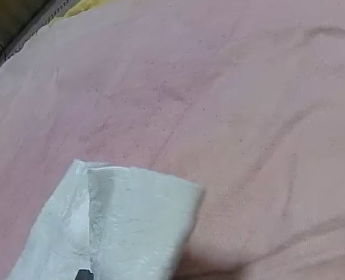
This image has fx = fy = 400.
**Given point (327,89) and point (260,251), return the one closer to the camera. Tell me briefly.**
Point (260,251), I think.

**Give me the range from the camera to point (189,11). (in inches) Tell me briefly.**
About 14 inches.

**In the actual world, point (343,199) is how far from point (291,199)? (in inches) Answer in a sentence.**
They're about 1 inch apart.

